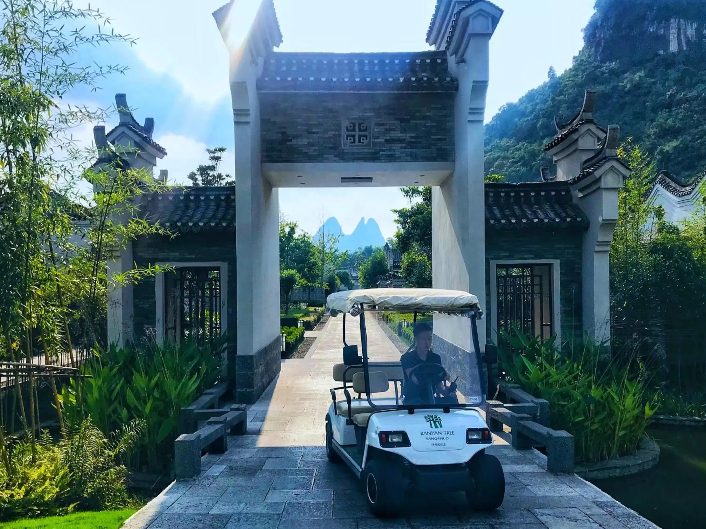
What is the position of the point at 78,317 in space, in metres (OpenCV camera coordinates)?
(-3.83, 0.73, 7.85)

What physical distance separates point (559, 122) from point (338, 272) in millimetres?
40047

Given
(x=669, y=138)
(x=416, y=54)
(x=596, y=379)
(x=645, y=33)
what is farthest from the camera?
(x=645, y=33)

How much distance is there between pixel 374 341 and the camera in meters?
5.20

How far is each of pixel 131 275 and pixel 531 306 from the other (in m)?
7.18

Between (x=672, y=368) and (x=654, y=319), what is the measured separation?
3.23ft

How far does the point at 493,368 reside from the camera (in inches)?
344

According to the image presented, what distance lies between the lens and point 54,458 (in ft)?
18.2

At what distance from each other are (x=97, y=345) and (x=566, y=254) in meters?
7.96

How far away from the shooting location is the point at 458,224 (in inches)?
375

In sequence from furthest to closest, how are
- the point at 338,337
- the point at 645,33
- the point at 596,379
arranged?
the point at 645,33 → the point at 338,337 → the point at 596,379

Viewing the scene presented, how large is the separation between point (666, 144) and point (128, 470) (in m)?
32.9

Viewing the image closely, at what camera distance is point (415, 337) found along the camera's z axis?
482cm

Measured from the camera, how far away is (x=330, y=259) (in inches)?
1453

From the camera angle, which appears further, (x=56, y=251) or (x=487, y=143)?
(x=487, y=143)

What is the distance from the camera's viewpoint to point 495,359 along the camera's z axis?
469 cm

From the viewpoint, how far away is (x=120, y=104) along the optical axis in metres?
11.4

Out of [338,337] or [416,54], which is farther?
[338,337]

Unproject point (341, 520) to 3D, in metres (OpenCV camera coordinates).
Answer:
(-0.09, 2.02, 4.41)

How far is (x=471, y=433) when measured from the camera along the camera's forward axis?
14.3ft

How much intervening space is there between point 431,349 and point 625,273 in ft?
24.6

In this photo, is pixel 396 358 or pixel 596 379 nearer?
pixel 396 358

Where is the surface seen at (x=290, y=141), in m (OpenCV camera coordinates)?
(-1.07, -2.09, 9.56)
